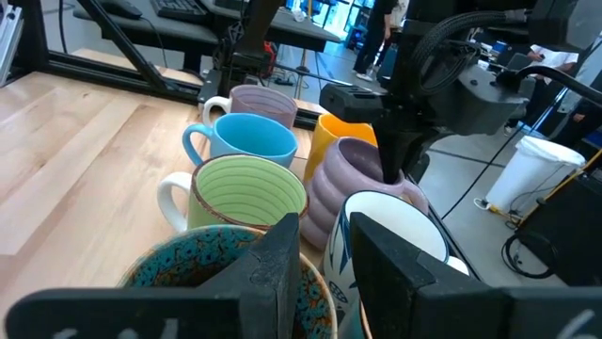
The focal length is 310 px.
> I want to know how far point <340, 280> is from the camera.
24.2 cm
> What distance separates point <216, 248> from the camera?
18.3 cm
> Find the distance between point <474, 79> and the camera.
23.6 cm
